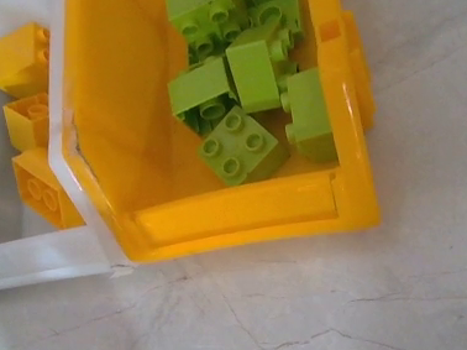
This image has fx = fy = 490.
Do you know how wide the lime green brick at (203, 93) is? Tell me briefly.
I'd say 1.3 inches.
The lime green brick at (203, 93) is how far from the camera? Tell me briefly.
About 9.2 inches.
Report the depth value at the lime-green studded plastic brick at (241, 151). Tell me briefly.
Estimated at 9.2 inches.
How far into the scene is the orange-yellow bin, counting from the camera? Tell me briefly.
9.4 inches or so.
